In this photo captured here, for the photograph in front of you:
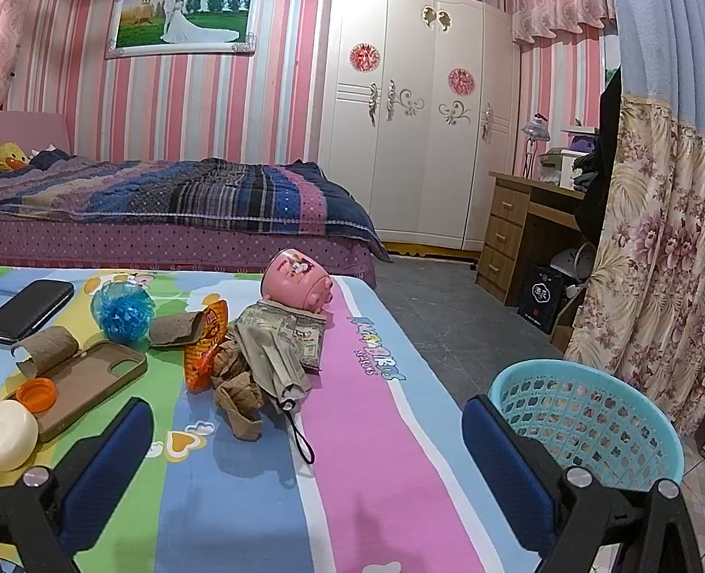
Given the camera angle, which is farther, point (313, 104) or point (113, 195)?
point (313, 104)

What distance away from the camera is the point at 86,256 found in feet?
3.460

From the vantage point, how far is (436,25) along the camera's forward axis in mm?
2265

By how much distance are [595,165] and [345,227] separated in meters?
1.187

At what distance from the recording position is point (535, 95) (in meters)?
2.415

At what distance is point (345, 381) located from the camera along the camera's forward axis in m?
0.360

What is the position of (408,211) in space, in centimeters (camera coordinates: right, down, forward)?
(41.8, -54.6, 271.3)

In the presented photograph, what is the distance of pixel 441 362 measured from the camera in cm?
141.5

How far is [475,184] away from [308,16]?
1.965 metres

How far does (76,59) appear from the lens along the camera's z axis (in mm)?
2164

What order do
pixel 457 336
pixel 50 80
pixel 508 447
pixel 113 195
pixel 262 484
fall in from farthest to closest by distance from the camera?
pixel 50 80 > pixel 457 336 > pixel 113 195 > pixel 262 484 > pixel 508 447

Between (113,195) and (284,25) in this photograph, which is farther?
(284,25)

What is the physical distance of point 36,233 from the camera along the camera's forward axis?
3.207ft

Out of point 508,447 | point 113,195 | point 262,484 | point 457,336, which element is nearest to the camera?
point 508,447

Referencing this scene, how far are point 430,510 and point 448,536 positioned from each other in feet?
0.081

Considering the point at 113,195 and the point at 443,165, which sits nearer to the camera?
the point at 113,195

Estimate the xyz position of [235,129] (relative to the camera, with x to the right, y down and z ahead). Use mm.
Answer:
(-942, -1304, 2801)

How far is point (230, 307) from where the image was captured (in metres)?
0.475

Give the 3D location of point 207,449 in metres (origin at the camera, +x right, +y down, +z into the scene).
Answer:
(-0.107, 0.125, 0.251)

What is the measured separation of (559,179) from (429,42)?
135.5cm

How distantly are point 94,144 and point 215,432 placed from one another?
337.0cm

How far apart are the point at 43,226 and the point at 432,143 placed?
246.3cm

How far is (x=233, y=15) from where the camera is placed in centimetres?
241.0
